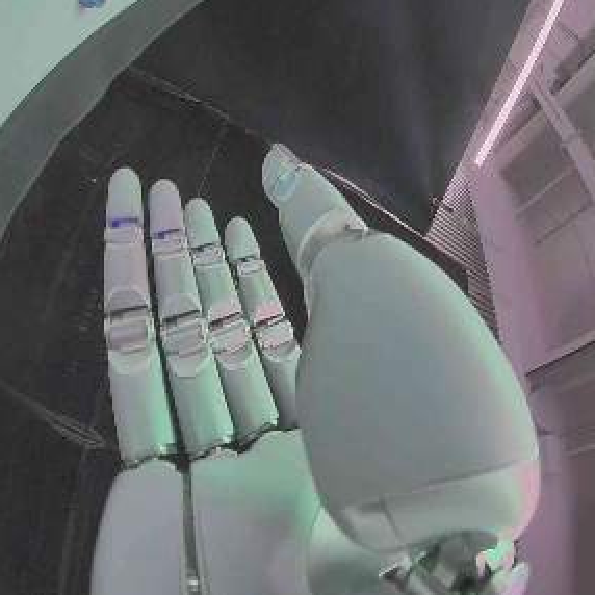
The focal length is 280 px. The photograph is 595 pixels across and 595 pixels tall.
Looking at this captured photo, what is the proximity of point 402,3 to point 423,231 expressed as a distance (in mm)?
733

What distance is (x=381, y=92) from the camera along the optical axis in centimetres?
80.5

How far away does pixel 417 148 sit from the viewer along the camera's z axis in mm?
909

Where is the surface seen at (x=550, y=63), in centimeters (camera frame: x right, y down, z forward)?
(245.7, -181.4, 160.5)

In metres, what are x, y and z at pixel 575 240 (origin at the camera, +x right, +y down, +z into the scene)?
(2.275, -0.317, 1.556)

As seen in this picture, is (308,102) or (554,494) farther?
(554,494)

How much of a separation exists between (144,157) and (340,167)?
661 millimetres

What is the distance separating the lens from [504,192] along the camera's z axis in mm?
2116

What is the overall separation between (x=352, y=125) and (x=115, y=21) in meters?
0.807

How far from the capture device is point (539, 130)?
6.074ft

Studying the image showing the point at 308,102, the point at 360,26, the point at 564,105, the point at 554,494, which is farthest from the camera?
the point at 564,105

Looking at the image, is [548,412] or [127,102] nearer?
[127,102]

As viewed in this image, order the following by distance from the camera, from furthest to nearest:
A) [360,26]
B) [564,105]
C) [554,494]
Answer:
[564,105], [554,494], [360,26]

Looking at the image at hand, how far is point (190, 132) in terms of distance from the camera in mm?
821

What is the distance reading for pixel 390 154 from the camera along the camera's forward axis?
36.44 inches

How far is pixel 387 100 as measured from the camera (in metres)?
0.818

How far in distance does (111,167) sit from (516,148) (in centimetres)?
328.7

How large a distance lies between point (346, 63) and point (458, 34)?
0.420m

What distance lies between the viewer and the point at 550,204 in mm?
1811

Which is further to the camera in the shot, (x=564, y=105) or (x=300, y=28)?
(x=564, y=105)

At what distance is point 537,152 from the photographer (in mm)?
1909

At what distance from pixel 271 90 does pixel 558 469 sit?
233.4 centimetres

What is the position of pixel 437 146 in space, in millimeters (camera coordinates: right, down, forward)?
(525, -453, 903)
